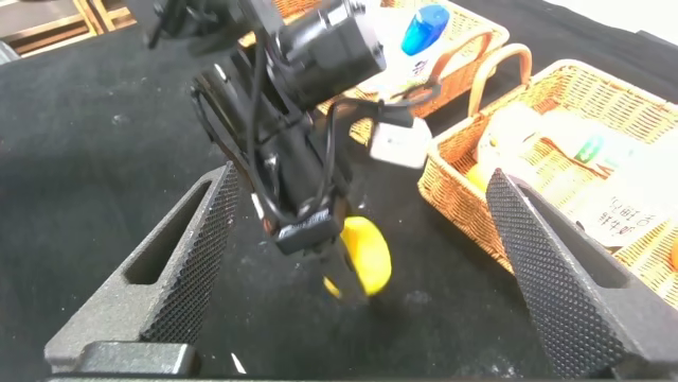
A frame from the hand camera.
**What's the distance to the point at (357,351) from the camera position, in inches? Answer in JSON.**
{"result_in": 12.5}

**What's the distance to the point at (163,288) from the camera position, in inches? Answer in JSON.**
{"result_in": 3.0}

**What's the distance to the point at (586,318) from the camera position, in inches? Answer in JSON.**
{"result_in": 2.9}

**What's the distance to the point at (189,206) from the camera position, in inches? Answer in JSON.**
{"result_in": 4.0}

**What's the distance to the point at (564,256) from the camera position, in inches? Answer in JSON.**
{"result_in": 3.3}

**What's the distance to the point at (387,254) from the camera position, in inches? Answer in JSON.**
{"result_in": 11.6}

